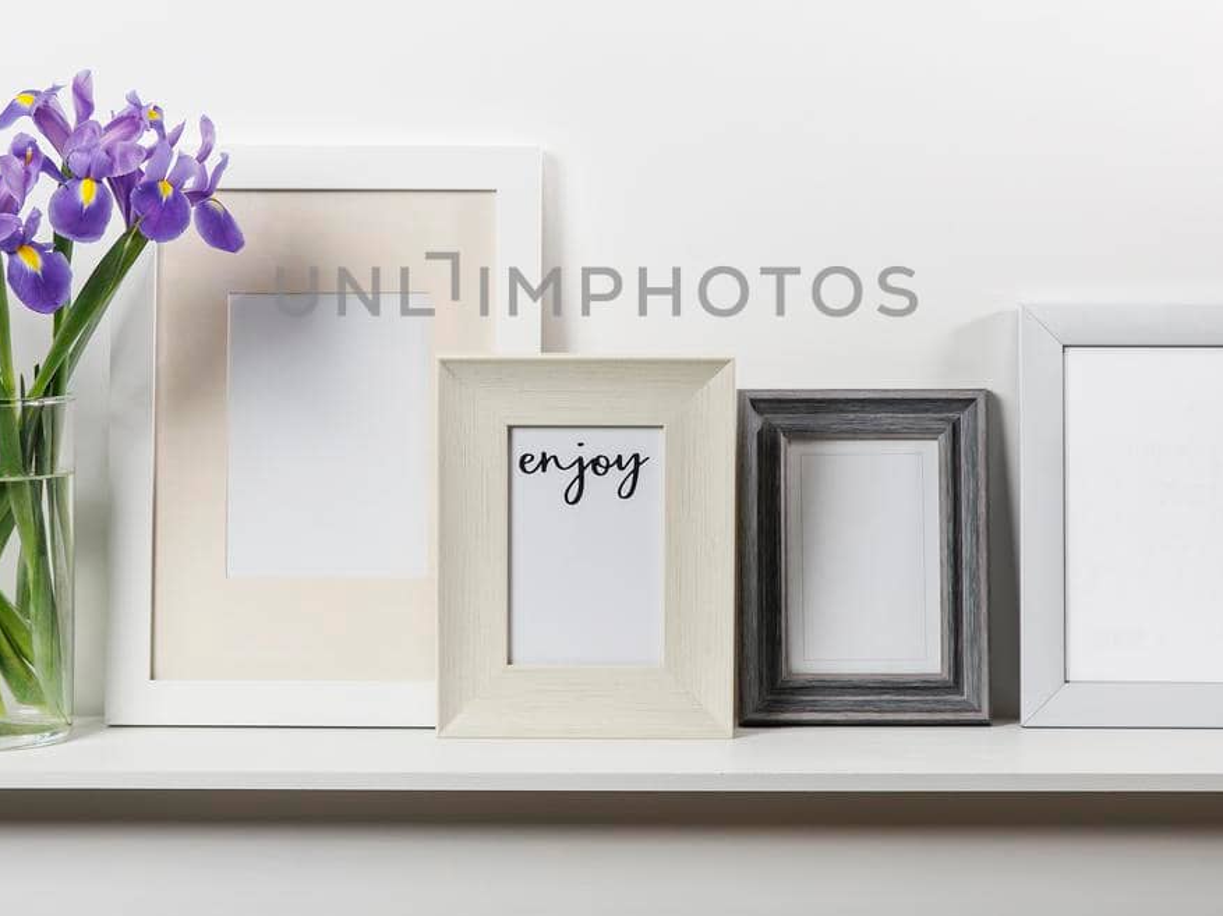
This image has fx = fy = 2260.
(1) Give the true size of the large white photo frame @ [141, 432] along its longest axis. Use a full sentence.
Solution: The actual length of the large white photo frame @ [141, 432] is close to 0.42 meters.
(2) Guess how far the large white photo frame @ [141, 432] is from the lens. Use a full sentence.
Solution: The z-distance from the camera to the large white photo frame @ [141, 432] is 1.51 meters.
(3) For a 0.6 meters opening, is the large white photo frame @ [141, 432] narrow enough? Reply YES or NO.
Solution: YES
